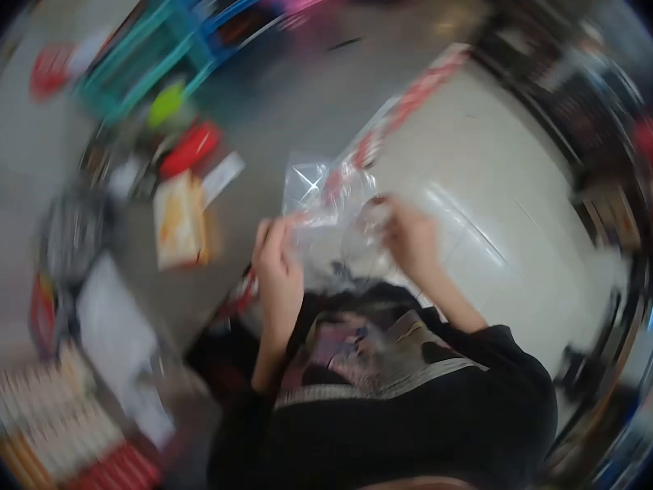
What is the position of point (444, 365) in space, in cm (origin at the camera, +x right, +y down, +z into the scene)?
(11.3, 11.5, 20.3)

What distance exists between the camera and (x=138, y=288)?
0.510m

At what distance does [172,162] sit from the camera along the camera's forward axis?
0.500m

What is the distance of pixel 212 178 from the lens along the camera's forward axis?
53.2cm

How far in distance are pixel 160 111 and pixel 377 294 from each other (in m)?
0.663

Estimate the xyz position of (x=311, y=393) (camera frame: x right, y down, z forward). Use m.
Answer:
(-0.014, 0.140, 0.208)

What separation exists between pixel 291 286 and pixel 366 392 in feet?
0.458

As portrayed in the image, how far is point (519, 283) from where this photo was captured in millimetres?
1127

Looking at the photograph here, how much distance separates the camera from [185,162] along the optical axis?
1.724 ft

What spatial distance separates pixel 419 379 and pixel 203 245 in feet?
1.540

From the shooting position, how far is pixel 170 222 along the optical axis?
46.0 cm

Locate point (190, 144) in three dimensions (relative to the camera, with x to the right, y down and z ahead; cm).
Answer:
(-32.2, -23.9, 50.1)

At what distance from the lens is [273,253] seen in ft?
0.890

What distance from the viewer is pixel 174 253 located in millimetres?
461

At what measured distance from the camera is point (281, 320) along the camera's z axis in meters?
0.279
